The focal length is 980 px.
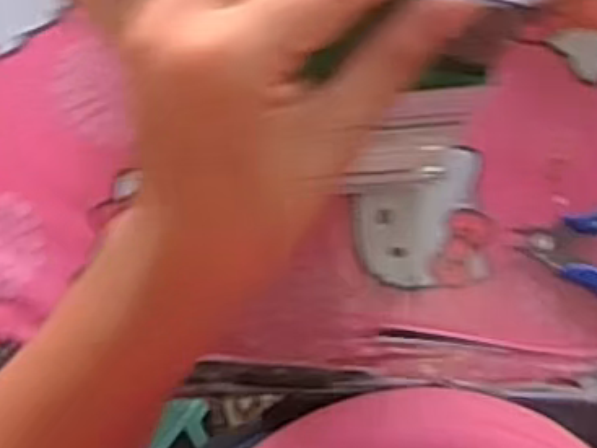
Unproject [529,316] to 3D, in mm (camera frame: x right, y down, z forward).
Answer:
(124, 50, 516)

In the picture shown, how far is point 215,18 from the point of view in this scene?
258 millimetres

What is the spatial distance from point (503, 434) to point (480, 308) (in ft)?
0.483

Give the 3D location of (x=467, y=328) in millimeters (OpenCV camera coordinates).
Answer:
(91, 56, 518)

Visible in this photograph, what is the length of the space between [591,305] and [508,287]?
1.81 inches

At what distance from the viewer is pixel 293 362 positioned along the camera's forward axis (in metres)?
0.511

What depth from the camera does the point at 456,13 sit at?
0.954 feet

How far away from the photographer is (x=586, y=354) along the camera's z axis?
1.687ft

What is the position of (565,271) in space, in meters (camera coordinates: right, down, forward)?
(0.144, 0.026, 0.519)

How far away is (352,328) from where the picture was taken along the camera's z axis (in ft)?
1.702

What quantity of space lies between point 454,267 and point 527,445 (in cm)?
16.4

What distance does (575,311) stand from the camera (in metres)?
0.517

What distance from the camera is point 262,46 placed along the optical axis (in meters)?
0.258

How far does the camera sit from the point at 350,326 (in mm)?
519

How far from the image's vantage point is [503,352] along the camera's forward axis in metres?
0.516

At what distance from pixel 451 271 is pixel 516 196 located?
59 millimetres

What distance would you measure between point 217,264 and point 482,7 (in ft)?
0.358
